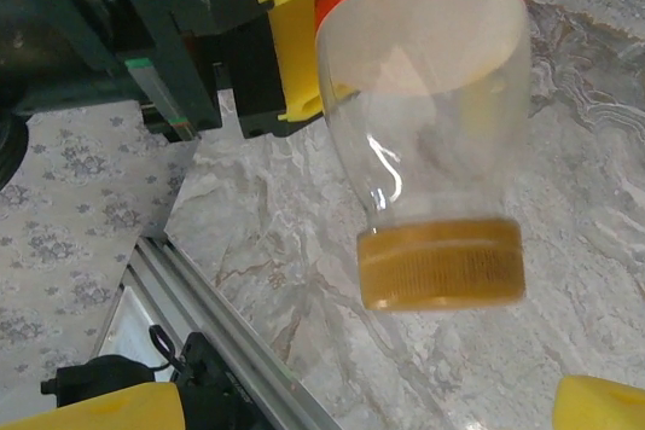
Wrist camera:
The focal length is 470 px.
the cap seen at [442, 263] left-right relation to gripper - Right.
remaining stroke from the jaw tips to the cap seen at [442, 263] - 0.7 inches.
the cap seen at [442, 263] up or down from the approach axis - Up.
